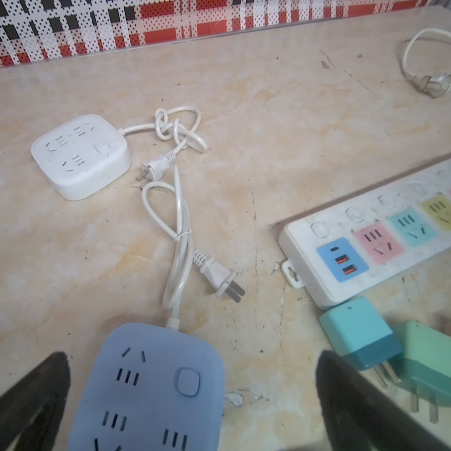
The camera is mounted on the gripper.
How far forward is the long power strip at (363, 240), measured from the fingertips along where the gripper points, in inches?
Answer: around 6 inches
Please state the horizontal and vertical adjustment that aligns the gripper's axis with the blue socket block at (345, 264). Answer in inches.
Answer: right: 5 inches; down: 2 inches
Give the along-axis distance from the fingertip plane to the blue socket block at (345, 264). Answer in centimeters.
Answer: around 12 centimeters
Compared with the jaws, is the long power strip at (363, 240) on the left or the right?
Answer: right
